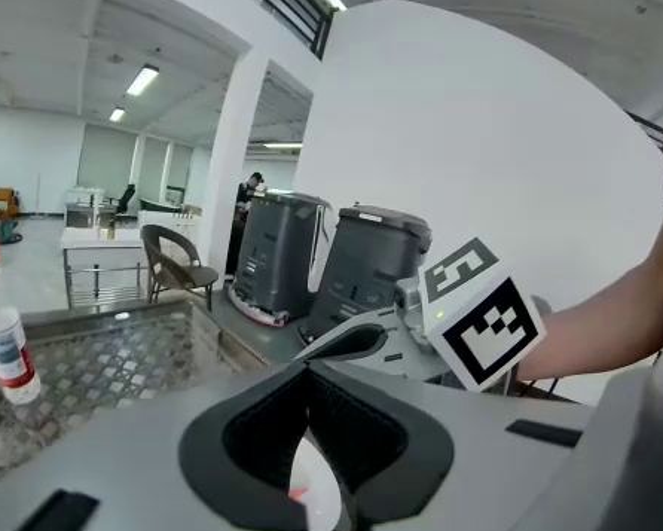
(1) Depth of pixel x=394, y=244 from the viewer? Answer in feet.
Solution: 3.9
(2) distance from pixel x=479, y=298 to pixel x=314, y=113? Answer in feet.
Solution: 9.0
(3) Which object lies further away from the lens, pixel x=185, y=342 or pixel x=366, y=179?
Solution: pixel x=366, y=179
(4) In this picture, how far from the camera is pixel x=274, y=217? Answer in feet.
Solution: 5.1
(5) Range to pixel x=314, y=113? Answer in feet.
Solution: 7.3
